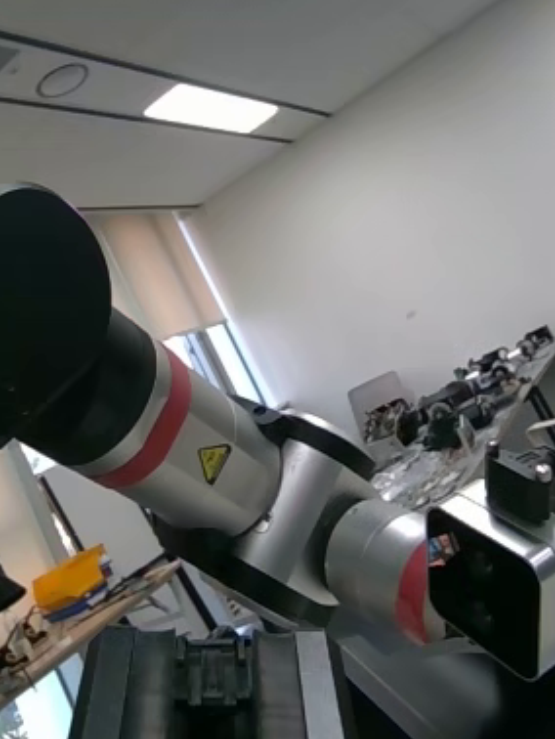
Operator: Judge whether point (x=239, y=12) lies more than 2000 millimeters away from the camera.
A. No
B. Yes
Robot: B. Yes
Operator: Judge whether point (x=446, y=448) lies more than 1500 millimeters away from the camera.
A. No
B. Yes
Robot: B. Yes
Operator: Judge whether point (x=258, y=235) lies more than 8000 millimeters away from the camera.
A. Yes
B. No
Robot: B. No
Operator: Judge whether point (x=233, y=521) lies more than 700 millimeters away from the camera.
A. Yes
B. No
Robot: B. No
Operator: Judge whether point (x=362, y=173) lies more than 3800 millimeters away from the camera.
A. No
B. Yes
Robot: B. Yes
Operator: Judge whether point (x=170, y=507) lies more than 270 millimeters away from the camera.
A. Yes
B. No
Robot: A. Yes
